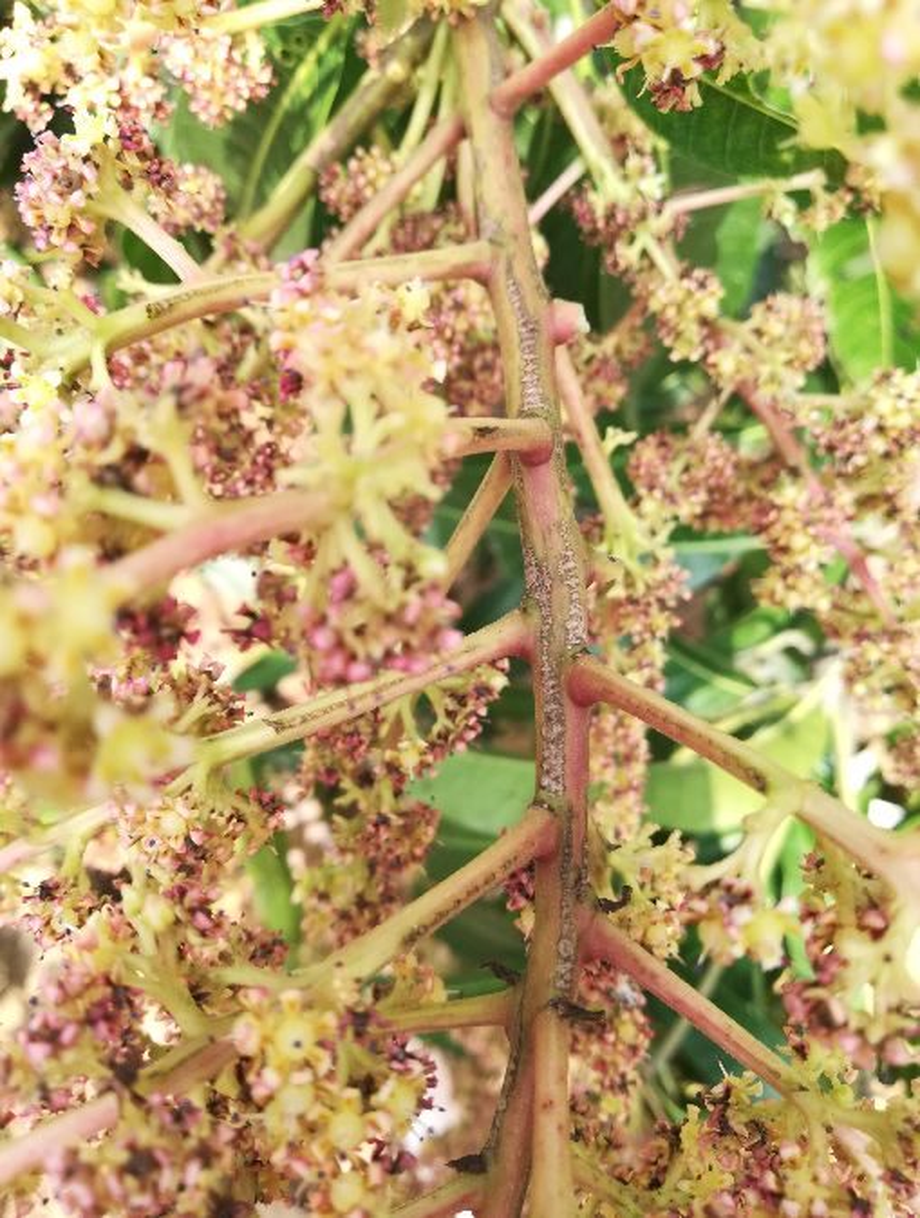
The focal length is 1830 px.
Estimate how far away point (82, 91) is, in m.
0.238
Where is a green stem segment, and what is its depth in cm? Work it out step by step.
Position in the image: (257, 291)
Edges: (44, 353), (488, 248)
Span in the image = √((488 − 44)² + (353 − 248)²) = 456 px
True span ≈ 5.5 cm
Distance = focal length × true span ÷ span in the image = 1830 × 5.5 ÷ 456 = 22.1 cm
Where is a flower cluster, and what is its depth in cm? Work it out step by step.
Position in the image: (329, 1094)
Edges: (286, 991), (373, 1211)
Span in the image = √((373 − 286)² + (1211 − 991)²) = 237 px
True span ≈ 2.5 cm
Distance = focal length × true span ÷ span in the image = 1830 × 2.5 ÷ 237 = 19.3 cm
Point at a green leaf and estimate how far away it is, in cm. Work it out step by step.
Position in the image: (731, 131)
Edges: (624, 93), (843, 170)
Span in the image = √((843 − 624)² + (170 − 93)²) = 232 px
True span ≈ 3.9 cm
Distance = focal length × true span ÷ span in the image = 1830 × 3.9 ÷ 232 = 30.8 cm
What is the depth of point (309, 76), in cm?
32.9
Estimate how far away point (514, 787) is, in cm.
36.7
